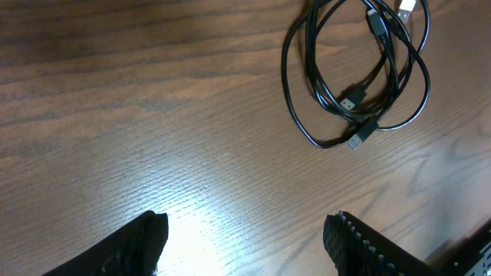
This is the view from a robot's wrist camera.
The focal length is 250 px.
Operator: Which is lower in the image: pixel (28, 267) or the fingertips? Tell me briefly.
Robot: In the image, pixel (28, 267) appears lower than the fingertips.
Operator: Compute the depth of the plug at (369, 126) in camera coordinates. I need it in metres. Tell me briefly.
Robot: Close to 0.269 m.
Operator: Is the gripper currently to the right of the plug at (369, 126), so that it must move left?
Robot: nope
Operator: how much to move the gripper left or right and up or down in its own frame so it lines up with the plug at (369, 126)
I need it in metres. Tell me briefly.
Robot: Shift 0.133 m right and 0.034 m down.
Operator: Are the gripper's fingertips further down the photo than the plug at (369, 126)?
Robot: Yep.
